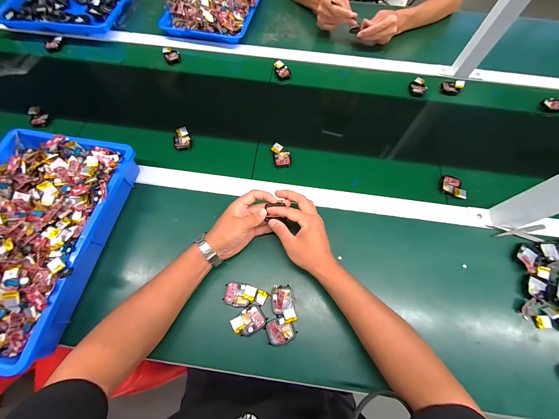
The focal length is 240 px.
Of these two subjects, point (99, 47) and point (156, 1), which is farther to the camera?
point (156, 1)

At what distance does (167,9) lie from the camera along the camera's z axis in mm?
662

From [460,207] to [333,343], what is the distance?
370mm

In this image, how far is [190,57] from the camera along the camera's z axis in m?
0.635

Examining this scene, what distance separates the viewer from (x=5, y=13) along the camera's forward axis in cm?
62.9

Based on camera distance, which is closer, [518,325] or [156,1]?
[518,325]

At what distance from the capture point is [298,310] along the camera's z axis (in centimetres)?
39.6

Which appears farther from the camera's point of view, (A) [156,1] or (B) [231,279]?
(A) [156,1]

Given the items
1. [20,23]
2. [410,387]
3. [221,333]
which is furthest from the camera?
[20,23]

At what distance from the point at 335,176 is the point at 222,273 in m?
0.295

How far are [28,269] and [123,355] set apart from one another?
19.2 centimetres

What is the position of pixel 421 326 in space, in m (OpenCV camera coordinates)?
(0.233, 0.193, 0.387)

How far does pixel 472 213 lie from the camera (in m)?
0.471

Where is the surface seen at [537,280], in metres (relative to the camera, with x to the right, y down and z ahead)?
(0.448, 0.123, 0.410)

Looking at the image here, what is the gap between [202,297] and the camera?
389 millimetres

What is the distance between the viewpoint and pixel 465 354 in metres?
0.371

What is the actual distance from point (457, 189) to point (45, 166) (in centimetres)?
77.4

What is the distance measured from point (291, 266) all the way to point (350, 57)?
620mm

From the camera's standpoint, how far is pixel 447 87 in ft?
1.995

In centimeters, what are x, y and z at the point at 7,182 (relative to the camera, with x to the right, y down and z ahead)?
(-46.1, -4.7, 40.0)

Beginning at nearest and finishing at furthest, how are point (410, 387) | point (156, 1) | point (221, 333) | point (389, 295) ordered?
point (410, 387) < point (221, 333) < point (389, 295) < point (156, 1)

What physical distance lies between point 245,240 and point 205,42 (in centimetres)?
58.8

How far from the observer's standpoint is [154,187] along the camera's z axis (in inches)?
18.55
